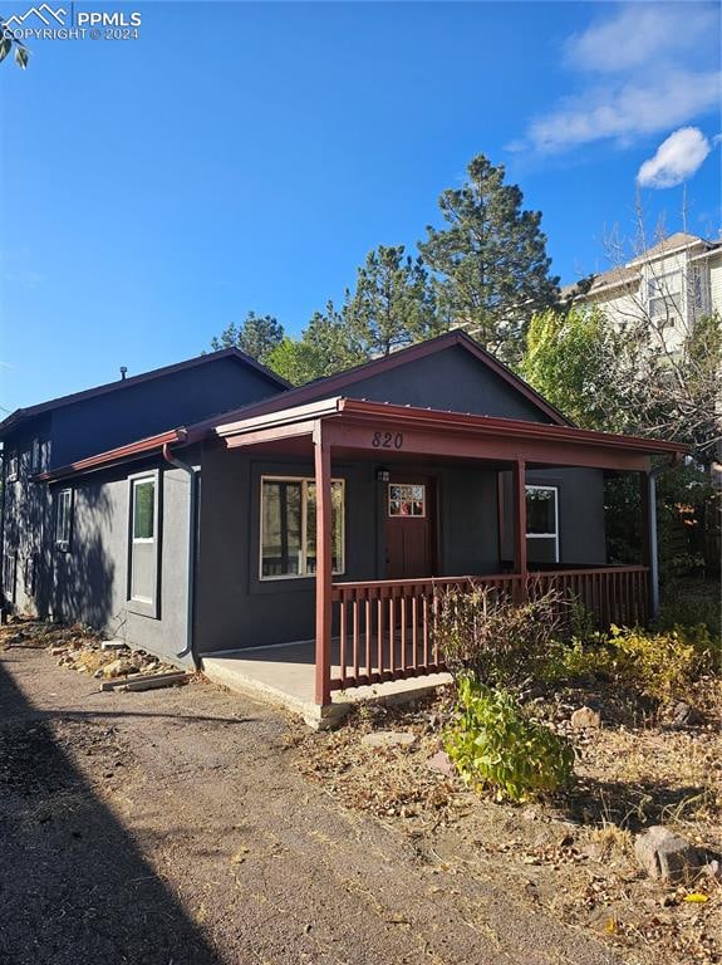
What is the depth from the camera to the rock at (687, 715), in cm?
567.2
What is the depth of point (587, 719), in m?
5.500
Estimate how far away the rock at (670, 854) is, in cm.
316.2
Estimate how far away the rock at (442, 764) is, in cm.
458.6
